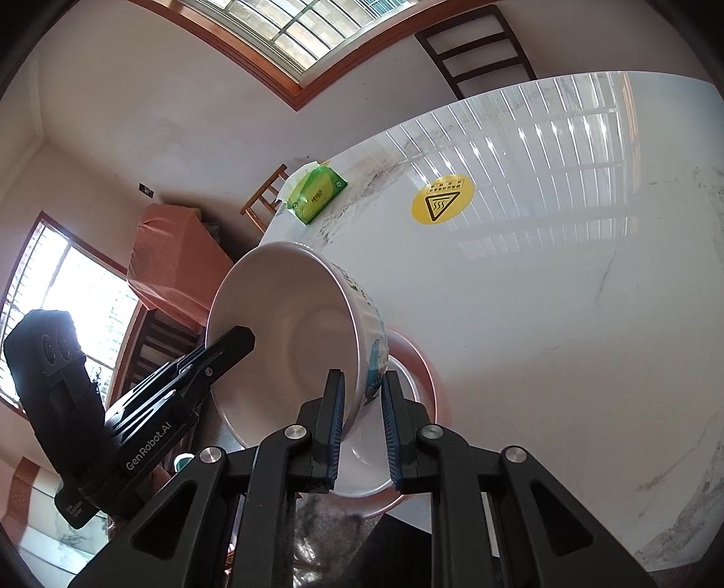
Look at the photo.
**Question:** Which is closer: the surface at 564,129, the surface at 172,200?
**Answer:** surface at 564,129

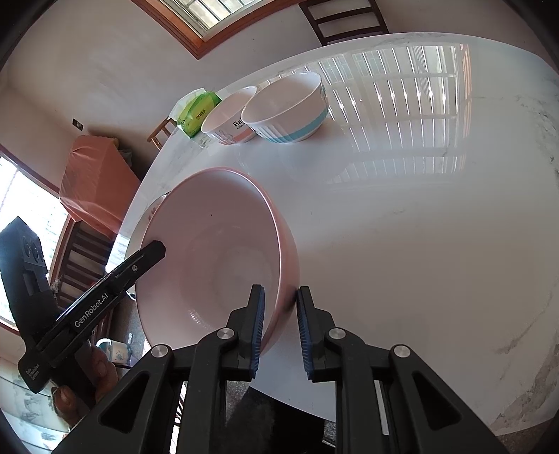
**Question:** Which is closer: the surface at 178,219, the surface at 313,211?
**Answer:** surface at 178,219

